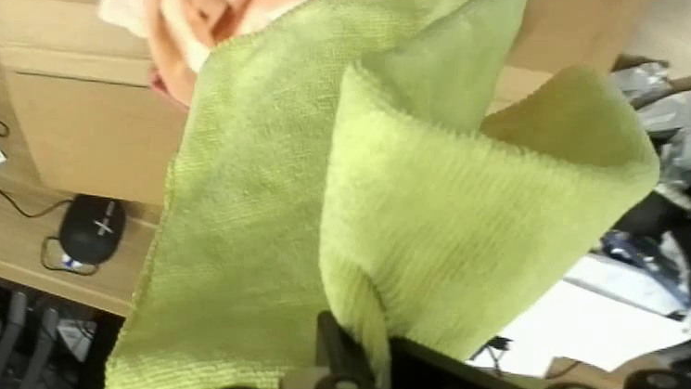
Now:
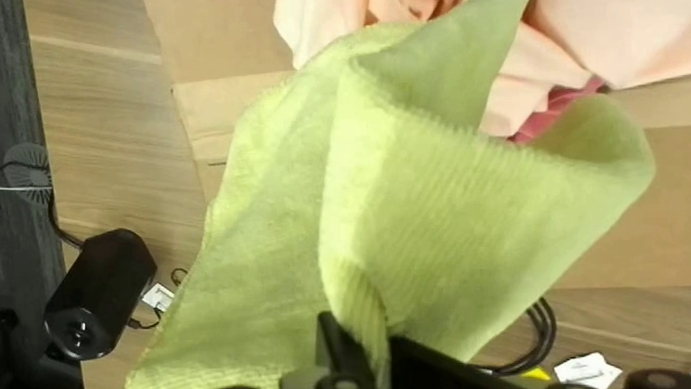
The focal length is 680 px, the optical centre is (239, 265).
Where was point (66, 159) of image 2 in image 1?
out of view
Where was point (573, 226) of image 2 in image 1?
moved
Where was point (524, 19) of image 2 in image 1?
hidden
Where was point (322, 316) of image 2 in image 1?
moved
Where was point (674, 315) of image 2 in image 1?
hidden
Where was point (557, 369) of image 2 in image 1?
hidden
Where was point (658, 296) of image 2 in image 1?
hidden
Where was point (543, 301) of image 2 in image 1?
hidden
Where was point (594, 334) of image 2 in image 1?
hidden
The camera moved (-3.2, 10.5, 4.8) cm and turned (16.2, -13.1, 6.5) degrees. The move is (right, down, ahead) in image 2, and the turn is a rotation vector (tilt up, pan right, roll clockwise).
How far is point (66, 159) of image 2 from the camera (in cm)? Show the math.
In image 1: out of view, so can't triangulate
Depth: about 94.1 cm
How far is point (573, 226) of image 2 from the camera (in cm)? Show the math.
In image 1: it moved, so can't triangulate
Depth: about 14.9 cm
